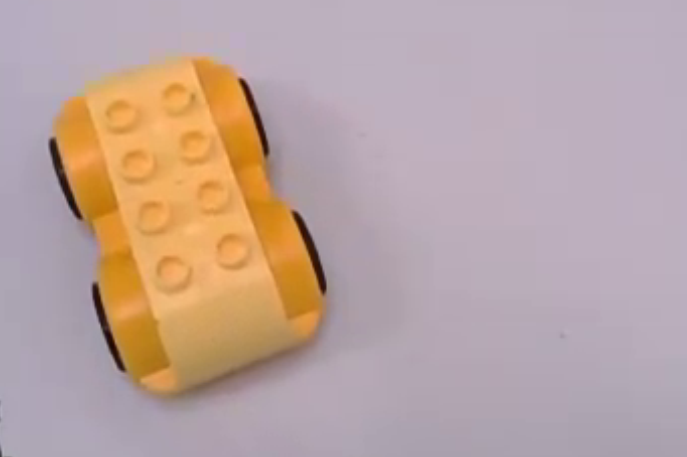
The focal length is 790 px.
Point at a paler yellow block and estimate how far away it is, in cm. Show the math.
Location: (210, 280)
Endpoints: (127, 73), (238, 367)
Span in the image = √((238 - 127)² + (367 - 73)²) = 314 px
True span ≈ 8.7 cm
Distance = focal length × true span / span in the image = 790 × 8.7 / 314 = 21.9 cm
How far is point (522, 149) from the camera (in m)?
0.269
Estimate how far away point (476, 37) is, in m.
0.287
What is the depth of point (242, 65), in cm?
27.3
